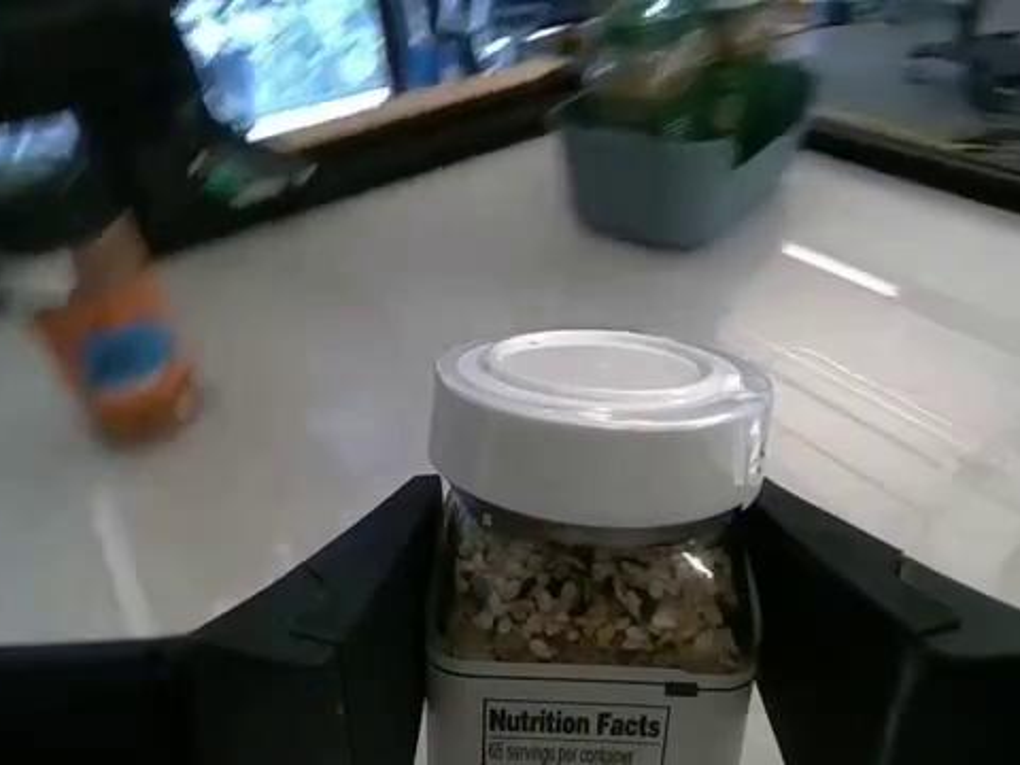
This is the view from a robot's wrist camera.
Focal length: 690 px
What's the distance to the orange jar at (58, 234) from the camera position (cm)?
22.3 centimeters
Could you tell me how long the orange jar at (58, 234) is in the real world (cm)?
11.1 centimeters
